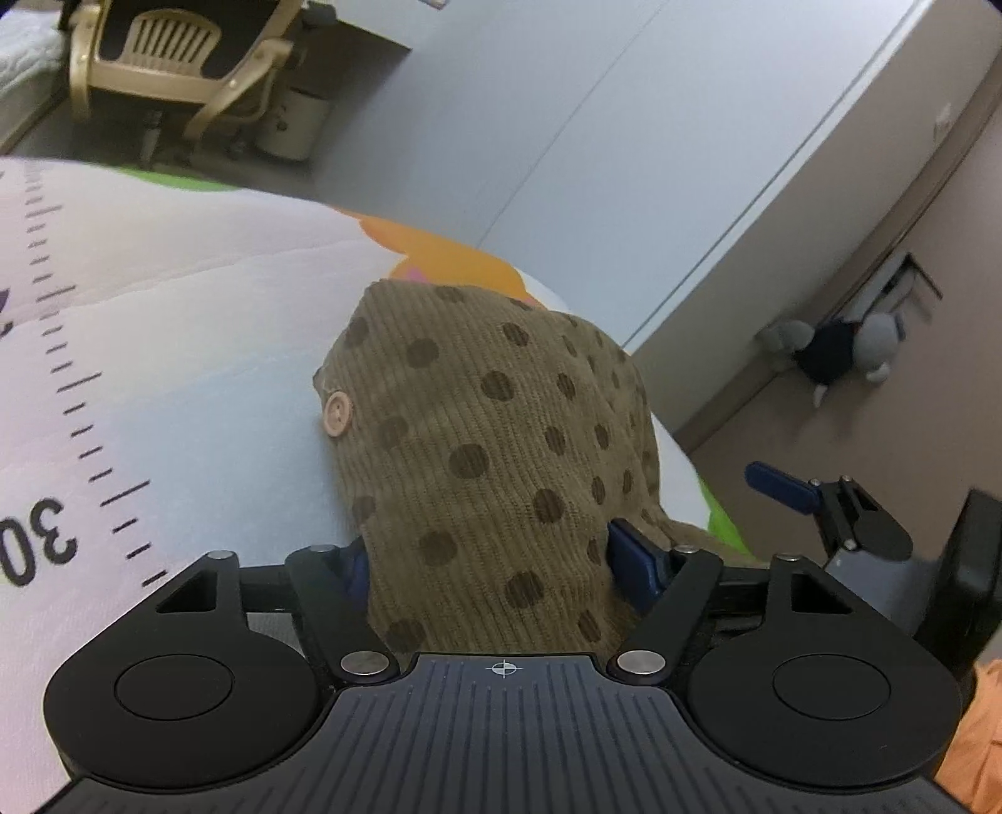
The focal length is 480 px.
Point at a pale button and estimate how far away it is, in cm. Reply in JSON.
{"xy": [338, 412], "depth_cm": 13.2}
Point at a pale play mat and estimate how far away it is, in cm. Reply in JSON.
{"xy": [187, 350], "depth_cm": 15.5}
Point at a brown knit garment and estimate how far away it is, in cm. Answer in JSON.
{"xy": [482, 451], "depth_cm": 12.4}
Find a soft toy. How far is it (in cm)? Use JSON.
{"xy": [833, 350], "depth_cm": 79.7}
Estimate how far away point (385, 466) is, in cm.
12.5
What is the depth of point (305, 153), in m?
1.458
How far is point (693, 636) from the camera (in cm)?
7.0
